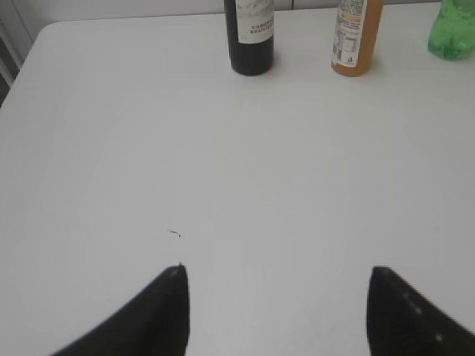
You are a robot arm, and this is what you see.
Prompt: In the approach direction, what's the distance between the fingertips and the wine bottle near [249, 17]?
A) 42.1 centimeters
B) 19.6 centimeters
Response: A

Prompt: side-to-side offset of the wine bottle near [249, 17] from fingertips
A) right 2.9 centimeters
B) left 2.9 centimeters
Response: B

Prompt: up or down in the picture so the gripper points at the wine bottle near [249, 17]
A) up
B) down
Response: A

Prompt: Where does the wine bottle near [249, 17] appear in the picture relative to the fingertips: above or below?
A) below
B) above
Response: B

